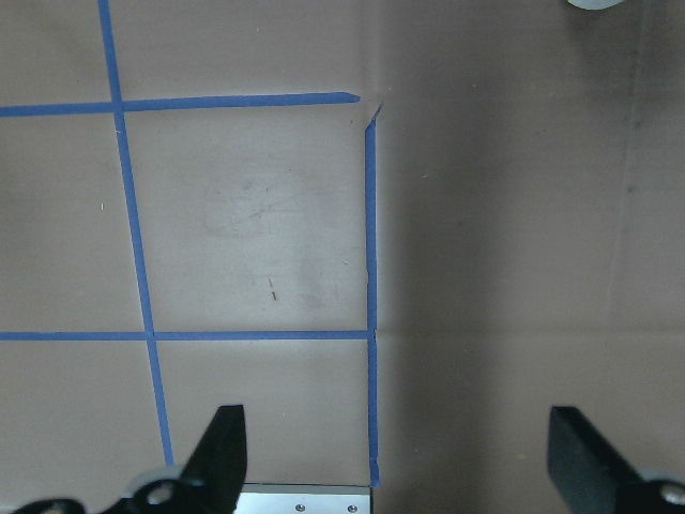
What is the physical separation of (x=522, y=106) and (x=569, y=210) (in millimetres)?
110

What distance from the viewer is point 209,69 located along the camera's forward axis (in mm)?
461

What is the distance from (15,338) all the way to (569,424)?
0.597 m

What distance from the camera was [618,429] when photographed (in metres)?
0.538

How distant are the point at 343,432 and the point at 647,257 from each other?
0.364 m

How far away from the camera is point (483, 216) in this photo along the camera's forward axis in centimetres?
48.4

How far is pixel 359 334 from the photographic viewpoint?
0.525 metres

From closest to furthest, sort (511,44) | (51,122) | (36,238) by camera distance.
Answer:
(511,44)
(51,122)
(36,238)

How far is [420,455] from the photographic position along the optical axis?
0.561 m

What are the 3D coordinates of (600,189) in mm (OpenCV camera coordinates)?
(242, -66, 470)

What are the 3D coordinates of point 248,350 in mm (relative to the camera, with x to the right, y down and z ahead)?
(-105, 99, 538)

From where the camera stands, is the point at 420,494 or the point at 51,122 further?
the point at 420,494

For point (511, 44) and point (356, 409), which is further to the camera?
point (356, 409)

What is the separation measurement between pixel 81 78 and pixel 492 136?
1.285 feet

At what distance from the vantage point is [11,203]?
1.665 ft

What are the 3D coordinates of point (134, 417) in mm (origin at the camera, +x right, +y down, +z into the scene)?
(-242, 181, 568)

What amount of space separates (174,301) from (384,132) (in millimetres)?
279

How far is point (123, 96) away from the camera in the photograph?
1.550 ft

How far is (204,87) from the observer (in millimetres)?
466

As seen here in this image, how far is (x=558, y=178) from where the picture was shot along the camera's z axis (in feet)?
1.541

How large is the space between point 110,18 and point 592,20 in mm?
432

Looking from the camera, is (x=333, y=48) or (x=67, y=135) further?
(x=67, y=135)

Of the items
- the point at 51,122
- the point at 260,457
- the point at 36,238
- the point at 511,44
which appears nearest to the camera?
the point at 511,44
